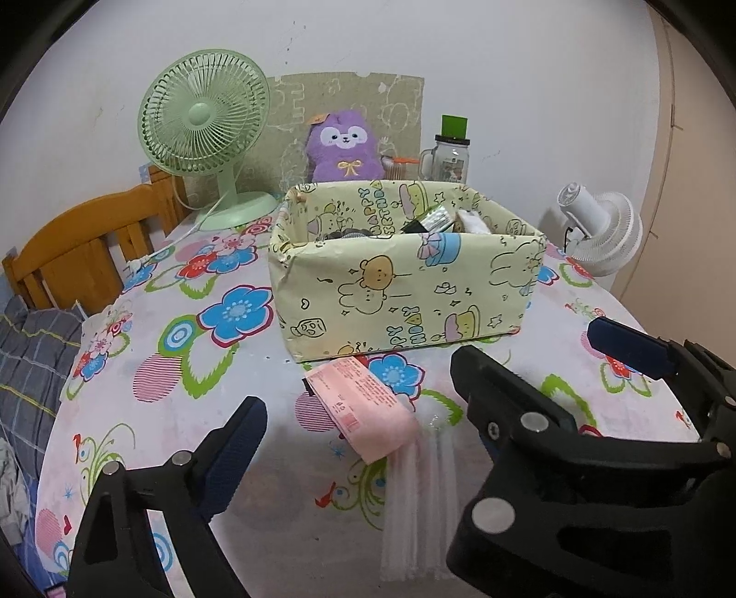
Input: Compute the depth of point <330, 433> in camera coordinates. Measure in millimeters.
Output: 172 mm
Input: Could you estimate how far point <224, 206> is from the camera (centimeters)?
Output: 45 cm
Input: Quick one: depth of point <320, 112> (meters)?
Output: 0.48 m
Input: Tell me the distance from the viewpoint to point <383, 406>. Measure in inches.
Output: 6 in
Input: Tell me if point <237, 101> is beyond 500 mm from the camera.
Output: no
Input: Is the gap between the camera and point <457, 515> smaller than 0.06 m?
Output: no
